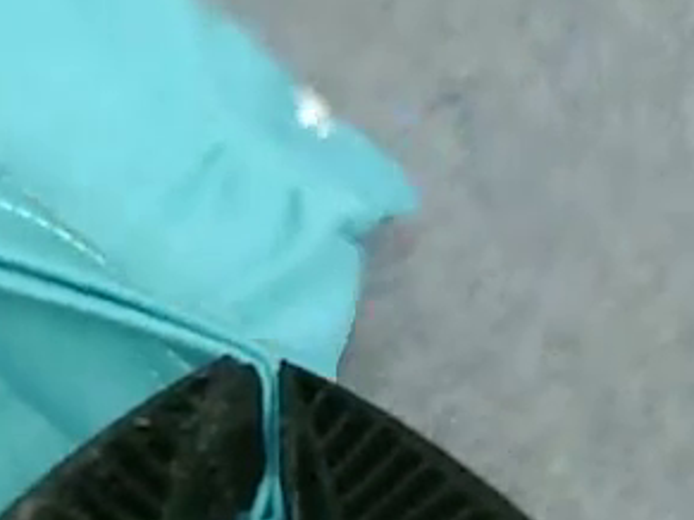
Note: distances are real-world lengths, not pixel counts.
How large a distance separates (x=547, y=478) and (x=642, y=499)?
47 millimetres

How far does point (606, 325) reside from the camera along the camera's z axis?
36.9 centimetres

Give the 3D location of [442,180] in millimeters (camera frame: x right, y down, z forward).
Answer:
(30, -25, 335)

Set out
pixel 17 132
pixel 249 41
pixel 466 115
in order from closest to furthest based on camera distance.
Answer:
pixel 17 132
pixel 249 41
pixel 466 115

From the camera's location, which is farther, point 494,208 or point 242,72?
point 494,208

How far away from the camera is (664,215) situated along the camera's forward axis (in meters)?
0.39

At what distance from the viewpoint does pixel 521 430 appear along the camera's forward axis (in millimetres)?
340

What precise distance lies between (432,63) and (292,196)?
82 millimetres

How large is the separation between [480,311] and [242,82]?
0.344ft

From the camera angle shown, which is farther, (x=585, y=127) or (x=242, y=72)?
(x=585, y=127)

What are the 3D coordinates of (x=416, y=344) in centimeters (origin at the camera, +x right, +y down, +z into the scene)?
(2.0, 2.5, 32.1)

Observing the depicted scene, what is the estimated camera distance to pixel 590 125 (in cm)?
37.4

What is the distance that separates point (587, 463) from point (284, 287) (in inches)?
5.39

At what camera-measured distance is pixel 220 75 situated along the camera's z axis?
28.8 centimetres

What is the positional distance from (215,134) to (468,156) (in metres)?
0.09

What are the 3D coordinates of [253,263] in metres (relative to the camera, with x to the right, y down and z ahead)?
(-0.024, 0.001, 0.277)

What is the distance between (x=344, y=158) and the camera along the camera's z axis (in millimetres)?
308

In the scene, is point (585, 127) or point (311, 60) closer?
point (311, 60)

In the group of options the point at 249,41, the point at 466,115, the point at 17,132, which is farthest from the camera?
the point at 466,115

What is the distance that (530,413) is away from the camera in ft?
1.13

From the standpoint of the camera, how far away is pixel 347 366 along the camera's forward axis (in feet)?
1.01

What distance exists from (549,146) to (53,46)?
0.552 feet

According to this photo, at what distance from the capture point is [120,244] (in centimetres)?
26.2
